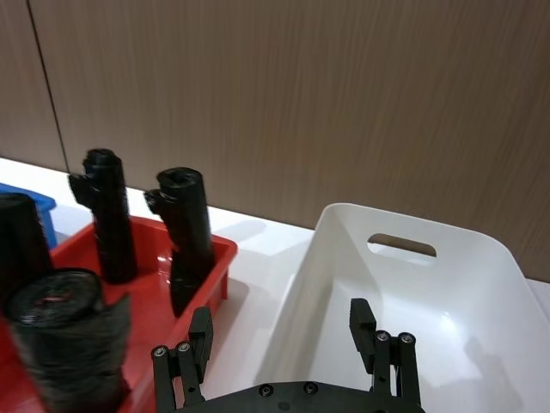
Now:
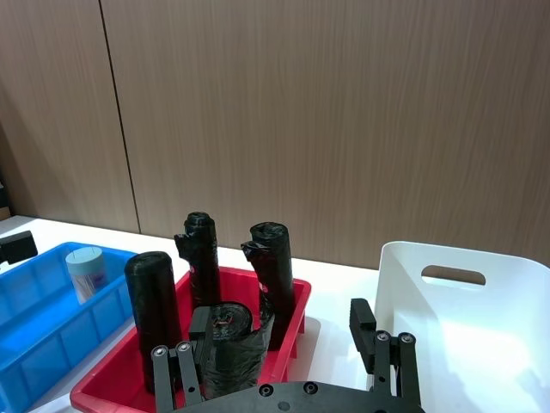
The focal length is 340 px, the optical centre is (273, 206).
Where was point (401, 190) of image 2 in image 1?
[360, 144]
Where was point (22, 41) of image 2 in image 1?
out of view
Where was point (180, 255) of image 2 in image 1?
[78, 201]
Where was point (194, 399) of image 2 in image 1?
on the gripper
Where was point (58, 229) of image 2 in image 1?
out of view
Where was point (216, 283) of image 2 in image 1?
[128, 236]
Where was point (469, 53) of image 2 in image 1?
out of view
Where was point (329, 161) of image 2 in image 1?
[281, 102]
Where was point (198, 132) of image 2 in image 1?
[128, 53]
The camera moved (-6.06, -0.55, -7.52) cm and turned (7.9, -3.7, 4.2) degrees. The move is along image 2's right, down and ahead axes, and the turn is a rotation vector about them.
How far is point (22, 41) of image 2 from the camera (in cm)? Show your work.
In image 1: out of view, so can't triangulate
Estimated depth: about 65.9 cm
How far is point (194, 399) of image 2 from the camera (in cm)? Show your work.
In image 1: it moves with the camera, so can't triangulate
Estimated depth: about 11.5 cm
